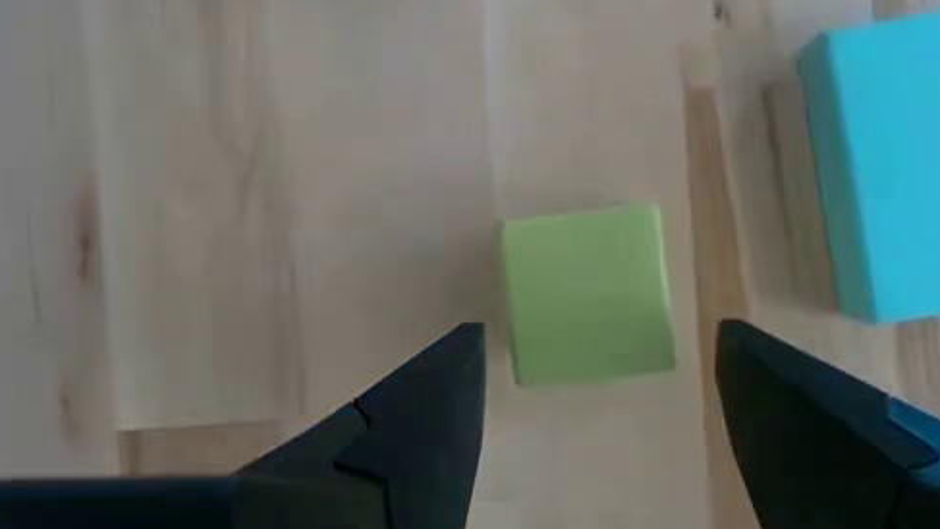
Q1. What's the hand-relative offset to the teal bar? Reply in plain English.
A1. I can touch the teal bar with my fingertips by moving 63 millimetres to the right, 25 millimetres up and 30 millimetres forward.

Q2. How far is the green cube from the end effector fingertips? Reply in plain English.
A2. The green cube sits 10 millimetres from the gripper's fingertips.

